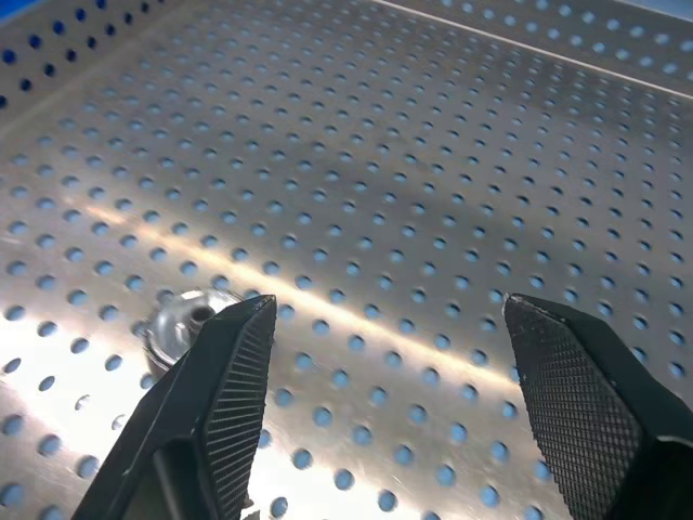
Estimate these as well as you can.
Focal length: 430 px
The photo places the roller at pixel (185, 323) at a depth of 0.205 metres.
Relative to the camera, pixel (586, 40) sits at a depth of 0.371 metres.
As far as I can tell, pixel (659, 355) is 0.225 metres from the camera.
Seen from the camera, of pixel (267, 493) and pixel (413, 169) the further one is pixel (413, 169).
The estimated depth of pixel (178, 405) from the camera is 0.063 metres.
